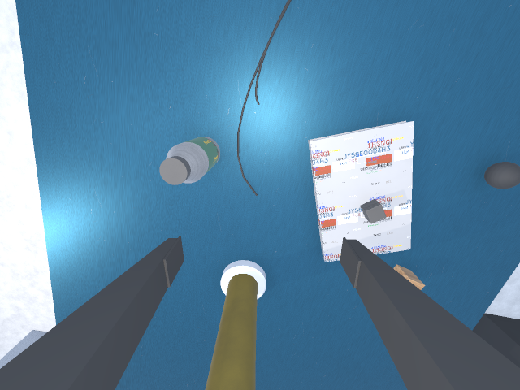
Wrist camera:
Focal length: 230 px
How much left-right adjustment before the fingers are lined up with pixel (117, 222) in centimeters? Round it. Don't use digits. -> twenty-seven centimetres to the left
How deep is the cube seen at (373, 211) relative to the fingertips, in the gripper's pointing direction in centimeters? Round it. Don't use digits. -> twenty-four centimetres
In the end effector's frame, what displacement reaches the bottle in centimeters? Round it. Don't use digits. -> eight centimetres to the left / one centimetre up / seventeen centimetres forward
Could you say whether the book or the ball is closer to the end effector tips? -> the book
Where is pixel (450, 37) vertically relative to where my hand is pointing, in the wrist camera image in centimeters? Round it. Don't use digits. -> sixteen centimetres up
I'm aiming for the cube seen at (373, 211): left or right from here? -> right
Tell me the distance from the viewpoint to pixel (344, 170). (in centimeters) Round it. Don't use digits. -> thirty-six centimetres
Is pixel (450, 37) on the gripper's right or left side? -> right
